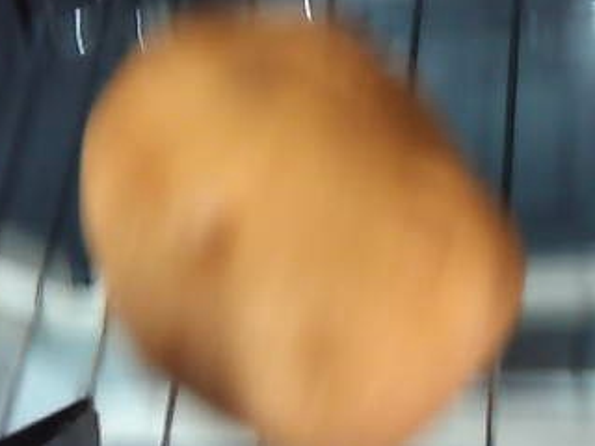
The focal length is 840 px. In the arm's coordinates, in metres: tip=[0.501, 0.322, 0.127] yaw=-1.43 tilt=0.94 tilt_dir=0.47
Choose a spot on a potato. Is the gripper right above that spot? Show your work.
Potato: at (298, 235)
Spot straight below the gripper: (402, 421)
Error right in the image: about 0.005 m, ignoring height (the point only appears left of the landing spot because of the viewpoint)
Error up in the image: about 0.009 m
Image right, in the arm's axes = (cos(yaw), sin(yaw)) = (cos(-1.43), sin(-1.43)) = (0.140, -0.990)
Image up, in the arm's axes = (-sin(yaw), cos(yaw)) = (0.990, 0.140)
Move = error right * image right + error up * image up = 0.005 * (0.140, -0.990) + 0.009 * (0.990, 0.140) = (0.010, -0.004) m
Goal = tip + move = (0.501, 0.322) + (0.010, -0.004) = (0.511, 0.318) m
Length of the move = sqrt(0.010^2 + (-0.004)^2) = 0.011 m
Lined up (within 0.02 m)? 0.011 < 0.02, so yes
